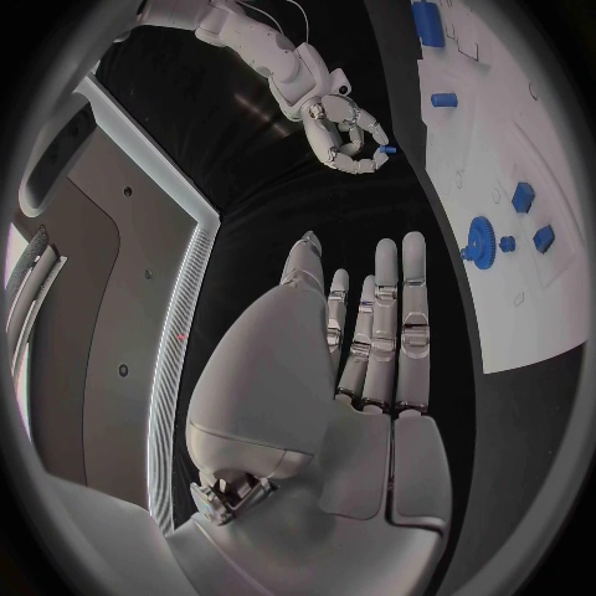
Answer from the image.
lens-to-pixel x=165, y=299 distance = 121 centimetres
farther from viewpoint pixel x=230, y=217 vs pixel x=266, y=261 = pixel x=230, y=217
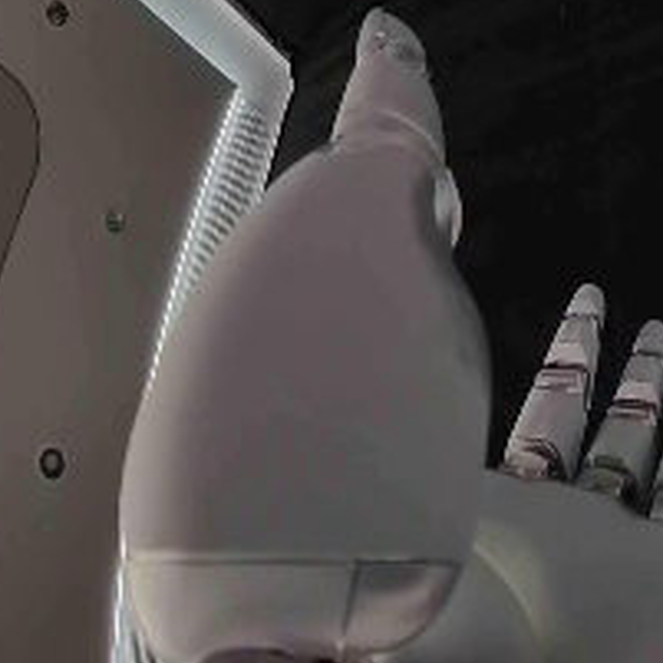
lens-to-pixel x=476, y=216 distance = 87 centimetres
farther from viewpoint pixel x=196, y=126 vs pixel x=644, y=295 = pixel x=196, y=126
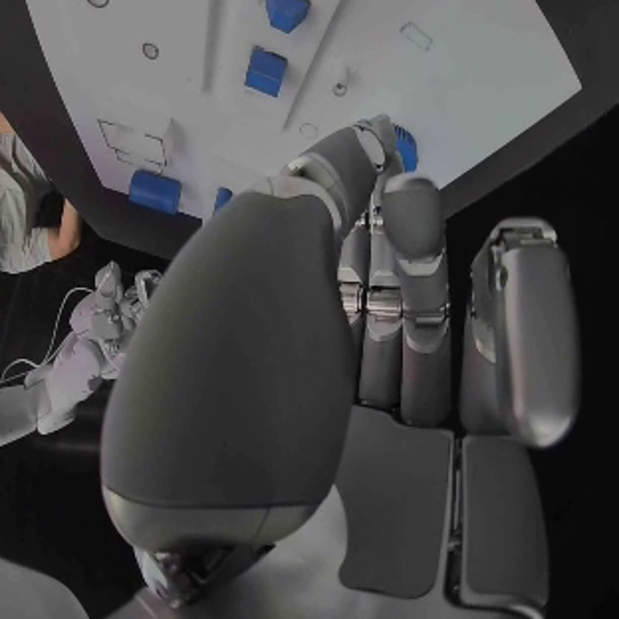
lens-to-pixel x=78, y=173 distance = 31 centimetres
farther from viewpoint pixel x=451, y=145 vs pixel x=292, y=60 = pixel x=451, y=145
